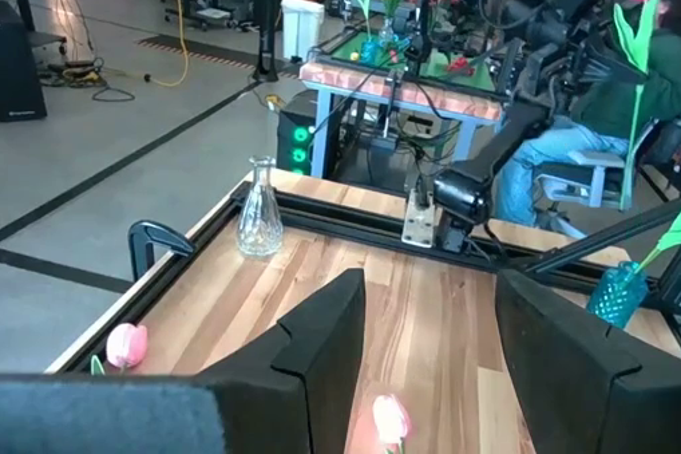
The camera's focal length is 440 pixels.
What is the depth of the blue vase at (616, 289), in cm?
53.8
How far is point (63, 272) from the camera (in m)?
1.679
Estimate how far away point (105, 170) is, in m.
2.351
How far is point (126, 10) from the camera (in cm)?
514.8
